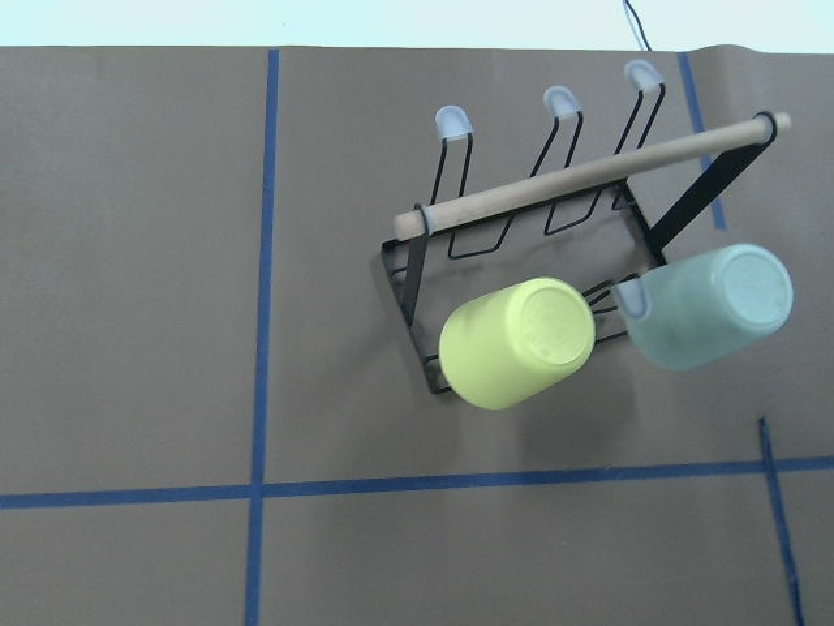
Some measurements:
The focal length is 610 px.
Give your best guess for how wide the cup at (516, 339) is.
2.4 inches
